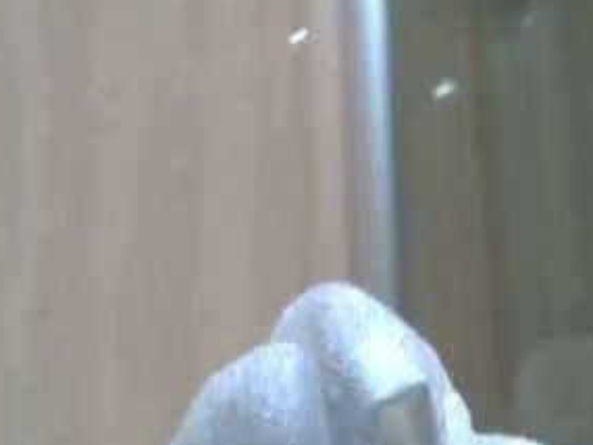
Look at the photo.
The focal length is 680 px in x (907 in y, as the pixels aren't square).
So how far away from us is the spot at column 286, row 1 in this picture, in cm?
The depth is 56.3 centimeters.
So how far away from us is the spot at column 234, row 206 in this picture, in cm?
The depth is 46.5 centimeters.
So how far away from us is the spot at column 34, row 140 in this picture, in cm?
The depth is 32.2 centimeters.
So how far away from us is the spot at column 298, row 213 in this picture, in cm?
The depth is 55.0 centimeters.
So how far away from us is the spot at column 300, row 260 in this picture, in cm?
The depth is 54.6 centimeters.
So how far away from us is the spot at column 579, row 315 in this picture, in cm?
The depth is 56.3 centimeters.
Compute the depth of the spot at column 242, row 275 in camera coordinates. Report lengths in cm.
About 46.8 centimeters.
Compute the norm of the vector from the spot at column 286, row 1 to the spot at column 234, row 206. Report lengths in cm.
Looks like 16.5 centimeters.
